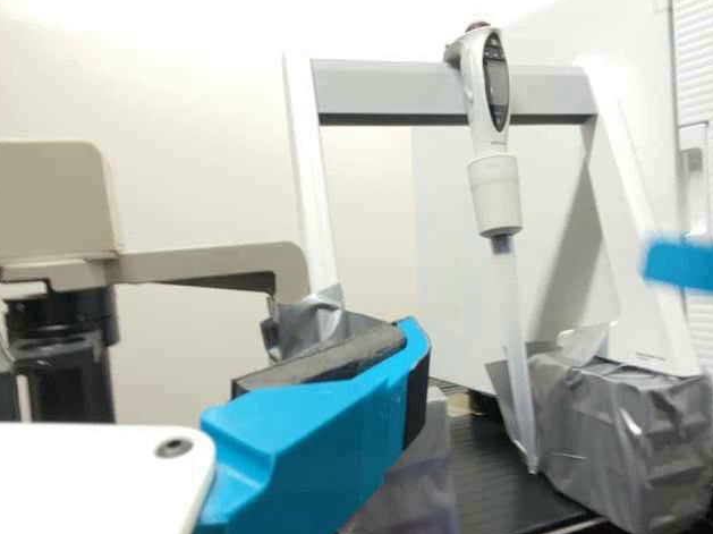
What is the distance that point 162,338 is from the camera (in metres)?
1.093

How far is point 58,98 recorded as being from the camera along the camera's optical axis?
3.424 feet

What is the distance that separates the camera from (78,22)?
1.063m

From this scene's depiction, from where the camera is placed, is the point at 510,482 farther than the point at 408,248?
No

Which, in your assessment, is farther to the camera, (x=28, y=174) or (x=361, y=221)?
(x=361, y=221)

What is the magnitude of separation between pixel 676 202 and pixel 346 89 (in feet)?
0.967

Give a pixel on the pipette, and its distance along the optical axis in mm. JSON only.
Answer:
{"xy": [491, 120], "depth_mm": 383}

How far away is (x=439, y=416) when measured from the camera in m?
0.347

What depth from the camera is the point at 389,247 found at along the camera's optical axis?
1.231 m

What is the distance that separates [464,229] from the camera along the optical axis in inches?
24.87

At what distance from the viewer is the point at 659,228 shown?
0.430 metres

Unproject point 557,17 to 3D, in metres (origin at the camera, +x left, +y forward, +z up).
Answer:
(-0.204, 0.509, 0.254)

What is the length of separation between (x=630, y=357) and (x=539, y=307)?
129 mm

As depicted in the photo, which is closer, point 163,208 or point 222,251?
point 222,251

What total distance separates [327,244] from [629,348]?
10.81 inches

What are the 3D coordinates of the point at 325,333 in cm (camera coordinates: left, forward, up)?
(2.0, 32.2, -4.4)

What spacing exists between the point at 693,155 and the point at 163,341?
1.010 m

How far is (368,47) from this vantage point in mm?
1194
